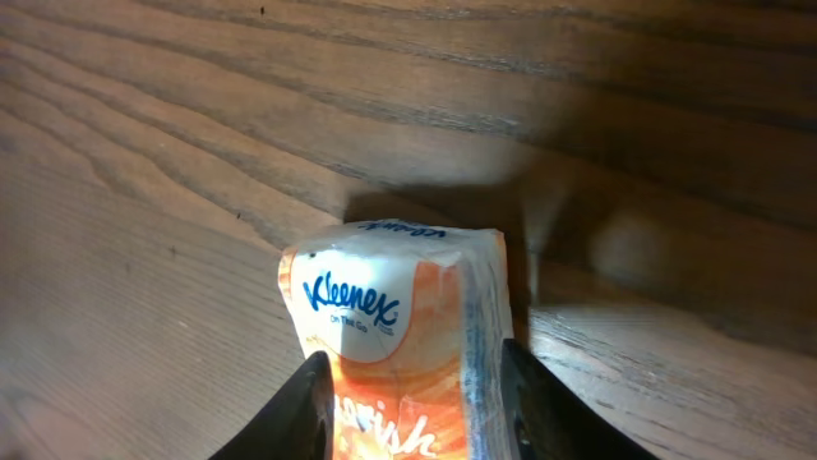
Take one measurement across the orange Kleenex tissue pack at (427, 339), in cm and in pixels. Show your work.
Actual size ≈ 5.0 cm
Endpoints: (300, 339), (502, 339)
Size in pixels = 502 − 300 = 202 px
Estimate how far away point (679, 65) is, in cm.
7.9
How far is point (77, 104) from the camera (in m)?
0.168
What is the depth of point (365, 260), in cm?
9.3
